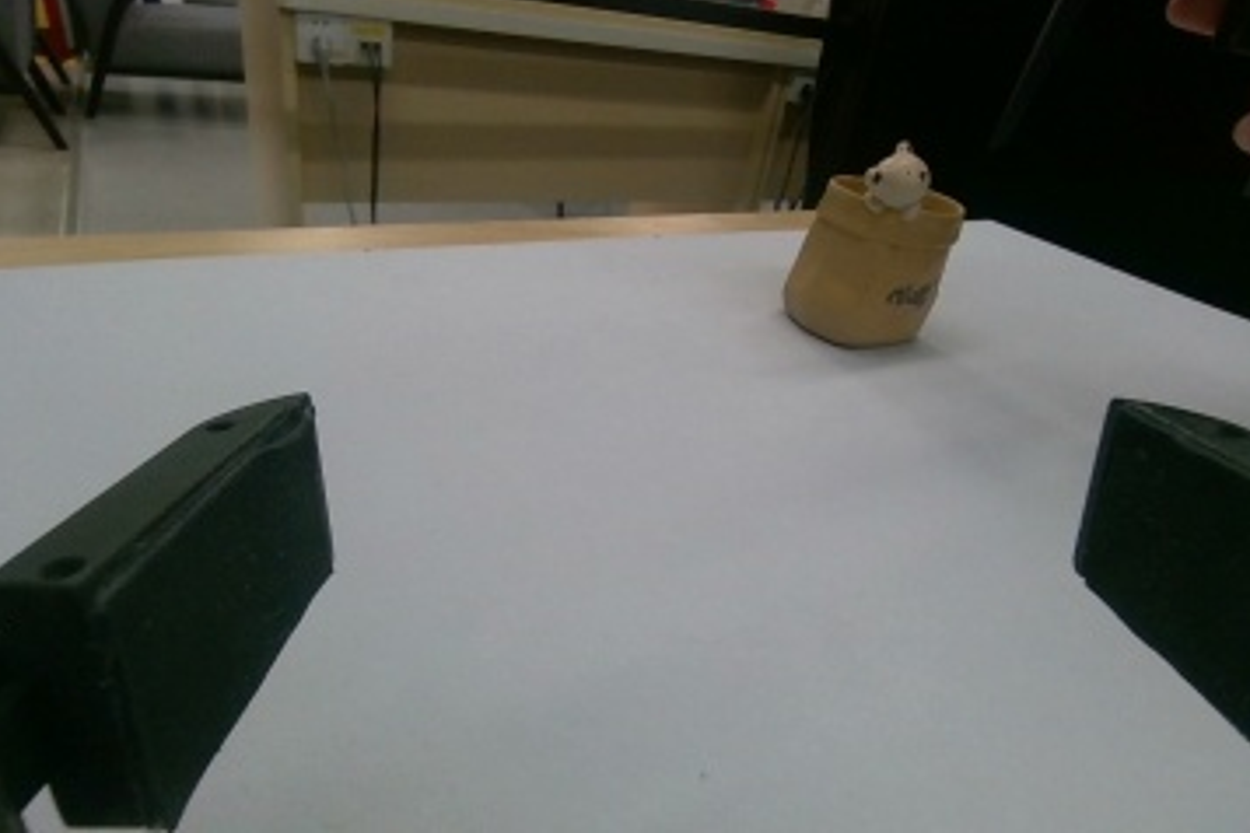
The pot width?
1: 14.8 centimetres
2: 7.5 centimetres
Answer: 2
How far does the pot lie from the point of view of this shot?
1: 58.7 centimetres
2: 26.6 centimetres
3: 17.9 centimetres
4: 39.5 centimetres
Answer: 4
